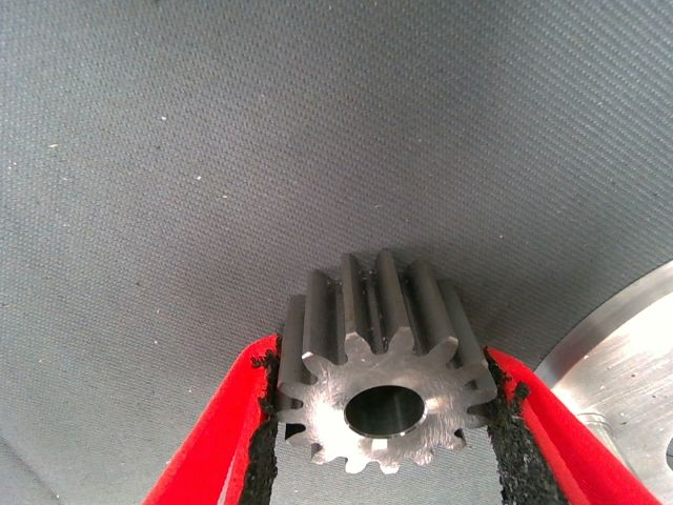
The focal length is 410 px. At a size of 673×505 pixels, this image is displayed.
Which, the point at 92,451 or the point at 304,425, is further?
the point at 92,451

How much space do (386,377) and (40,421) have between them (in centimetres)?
10.0

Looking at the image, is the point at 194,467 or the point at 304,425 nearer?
the point at 194,467

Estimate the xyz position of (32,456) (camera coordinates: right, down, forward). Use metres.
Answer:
(-0.091, 0.058, 0.118)

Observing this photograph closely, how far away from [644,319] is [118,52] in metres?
0.11

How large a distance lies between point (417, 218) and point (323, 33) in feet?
0.12

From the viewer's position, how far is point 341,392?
0.246 ft

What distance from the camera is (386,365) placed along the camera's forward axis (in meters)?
0.07

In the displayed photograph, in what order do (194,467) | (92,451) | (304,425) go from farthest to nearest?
(92,451)
(304,425)
(194,467)

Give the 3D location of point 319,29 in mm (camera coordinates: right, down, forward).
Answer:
(-4, -36, 64)

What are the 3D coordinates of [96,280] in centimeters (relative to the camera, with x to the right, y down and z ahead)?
(-5.3, 0.5, 8.7)

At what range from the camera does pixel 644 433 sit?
0.11m

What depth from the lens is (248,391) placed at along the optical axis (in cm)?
7.5

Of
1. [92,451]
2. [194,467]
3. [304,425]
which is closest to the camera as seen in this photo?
[194,467]

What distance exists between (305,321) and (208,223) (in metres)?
0.03

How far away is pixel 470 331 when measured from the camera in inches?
3.11

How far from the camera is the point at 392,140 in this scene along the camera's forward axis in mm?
74

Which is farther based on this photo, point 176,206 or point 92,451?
point 92,451

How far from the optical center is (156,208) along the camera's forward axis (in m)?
0.08

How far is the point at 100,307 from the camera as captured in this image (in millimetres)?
91

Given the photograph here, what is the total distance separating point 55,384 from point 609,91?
0.455 ft

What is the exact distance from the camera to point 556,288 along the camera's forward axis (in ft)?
0.30

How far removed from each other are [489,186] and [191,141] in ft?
0.18
